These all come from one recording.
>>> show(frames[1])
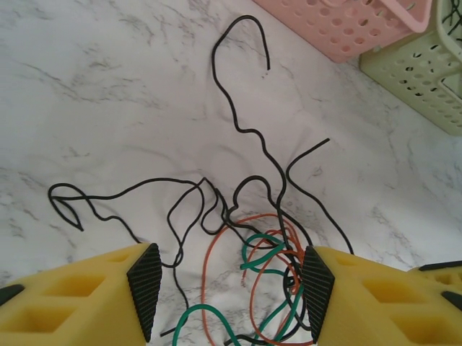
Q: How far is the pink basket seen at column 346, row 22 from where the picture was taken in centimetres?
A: 23.5cm
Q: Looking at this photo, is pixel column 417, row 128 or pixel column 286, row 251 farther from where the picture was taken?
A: pixel column 417, row 128
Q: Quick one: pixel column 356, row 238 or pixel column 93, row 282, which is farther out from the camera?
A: pixel column 356, row 238
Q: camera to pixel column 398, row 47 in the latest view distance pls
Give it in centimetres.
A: 25.9cm
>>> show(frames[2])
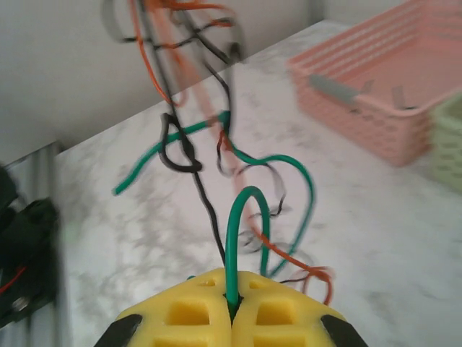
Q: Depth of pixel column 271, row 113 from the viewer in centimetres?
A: 47.8cm
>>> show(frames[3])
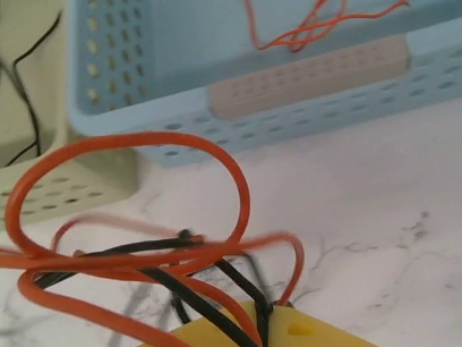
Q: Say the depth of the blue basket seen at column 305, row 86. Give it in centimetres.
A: 17.2cm
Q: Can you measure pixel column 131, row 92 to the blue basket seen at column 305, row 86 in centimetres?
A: 12.1cm
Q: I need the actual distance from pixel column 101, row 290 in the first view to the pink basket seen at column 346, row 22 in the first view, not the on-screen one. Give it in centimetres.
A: 26.3cm
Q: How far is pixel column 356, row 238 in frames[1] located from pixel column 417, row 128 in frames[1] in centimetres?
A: 17.5cm
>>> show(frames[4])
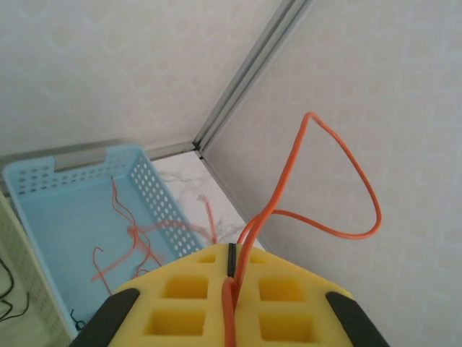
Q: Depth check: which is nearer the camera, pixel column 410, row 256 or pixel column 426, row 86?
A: pixel column 426, row 86
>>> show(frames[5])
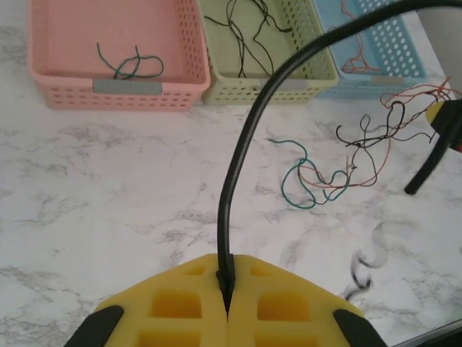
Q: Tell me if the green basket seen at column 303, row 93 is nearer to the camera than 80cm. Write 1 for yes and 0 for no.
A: 1
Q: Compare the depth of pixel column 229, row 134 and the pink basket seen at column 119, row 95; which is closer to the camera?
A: the pink basket seen at column 119, row 95
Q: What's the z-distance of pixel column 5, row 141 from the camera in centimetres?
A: 38.8cm
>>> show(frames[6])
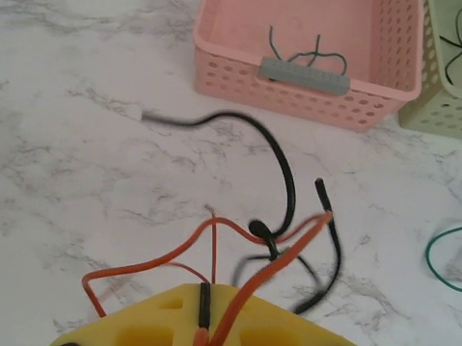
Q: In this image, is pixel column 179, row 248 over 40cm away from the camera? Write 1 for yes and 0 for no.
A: 0
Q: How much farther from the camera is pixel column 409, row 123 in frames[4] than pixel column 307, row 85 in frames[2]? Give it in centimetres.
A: 7.1cm
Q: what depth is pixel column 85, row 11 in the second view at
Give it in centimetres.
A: 52.8cm
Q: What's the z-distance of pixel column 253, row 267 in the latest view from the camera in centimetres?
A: 34.0cm
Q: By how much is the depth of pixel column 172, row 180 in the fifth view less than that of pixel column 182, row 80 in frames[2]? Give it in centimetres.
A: 23.4cm
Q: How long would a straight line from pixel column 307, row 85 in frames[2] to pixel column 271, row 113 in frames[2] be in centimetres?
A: 10.1cm
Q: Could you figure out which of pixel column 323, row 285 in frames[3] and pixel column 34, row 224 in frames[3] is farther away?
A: pixel column 34, row 224 in frames[3]
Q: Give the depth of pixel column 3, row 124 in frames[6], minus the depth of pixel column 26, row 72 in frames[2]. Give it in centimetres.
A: -17.5cm
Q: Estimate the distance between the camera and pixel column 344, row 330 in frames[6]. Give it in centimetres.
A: 33.0cm
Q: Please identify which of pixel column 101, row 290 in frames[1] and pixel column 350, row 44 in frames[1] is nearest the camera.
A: pixel column 101, row 290 in frames[1]
